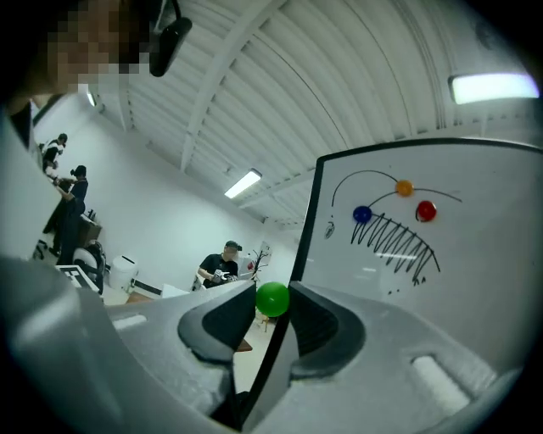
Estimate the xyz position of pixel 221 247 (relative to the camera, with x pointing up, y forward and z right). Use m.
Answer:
(-0.739, 3.006, -1.246)

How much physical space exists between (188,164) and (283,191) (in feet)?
7.709

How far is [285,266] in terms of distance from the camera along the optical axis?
4145 millimetres

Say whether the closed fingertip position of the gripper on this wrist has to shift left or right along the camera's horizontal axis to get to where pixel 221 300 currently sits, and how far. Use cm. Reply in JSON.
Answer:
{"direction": "left", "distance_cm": 2.3}

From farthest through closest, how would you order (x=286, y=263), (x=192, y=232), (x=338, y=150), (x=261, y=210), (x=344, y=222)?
(x=286, y=263), (x=261, y=210), (x=192, y=232), (x=338, y=150), (x=344, y=222)

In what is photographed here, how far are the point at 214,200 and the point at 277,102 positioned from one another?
2.600 metres

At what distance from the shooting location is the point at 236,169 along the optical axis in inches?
91.28

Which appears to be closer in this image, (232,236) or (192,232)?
(192,232)

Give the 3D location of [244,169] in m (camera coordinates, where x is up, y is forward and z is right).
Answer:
(0.917, 2.283, -0.515)

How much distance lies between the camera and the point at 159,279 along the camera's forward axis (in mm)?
2019

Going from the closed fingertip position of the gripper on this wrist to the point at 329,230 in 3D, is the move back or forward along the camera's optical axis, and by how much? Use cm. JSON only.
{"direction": "forward", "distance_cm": 9.8}

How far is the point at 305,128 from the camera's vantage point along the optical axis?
1284 millimetres

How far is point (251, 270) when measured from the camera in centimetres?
289.0

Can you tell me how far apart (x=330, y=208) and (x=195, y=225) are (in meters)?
3.110

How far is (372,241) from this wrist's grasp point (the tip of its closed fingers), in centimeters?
15.7

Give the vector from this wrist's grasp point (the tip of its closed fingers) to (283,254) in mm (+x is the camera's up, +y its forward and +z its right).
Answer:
(-1173, 4073, 388)

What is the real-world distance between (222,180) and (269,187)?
1.166 meters

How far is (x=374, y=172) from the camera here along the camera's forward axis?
0.648ft

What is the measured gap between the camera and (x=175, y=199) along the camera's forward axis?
2472 mm

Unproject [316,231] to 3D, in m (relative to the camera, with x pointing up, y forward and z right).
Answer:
(-0.024, 0.217, 0.078)

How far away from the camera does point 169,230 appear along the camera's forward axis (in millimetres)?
2318

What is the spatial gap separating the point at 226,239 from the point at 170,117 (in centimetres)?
282.4

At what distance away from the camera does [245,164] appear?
2167 millimetres

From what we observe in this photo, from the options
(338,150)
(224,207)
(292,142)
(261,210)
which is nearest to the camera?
(338,150)

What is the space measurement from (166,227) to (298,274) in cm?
311.9

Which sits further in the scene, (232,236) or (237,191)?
(232,236)

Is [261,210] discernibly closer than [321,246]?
No
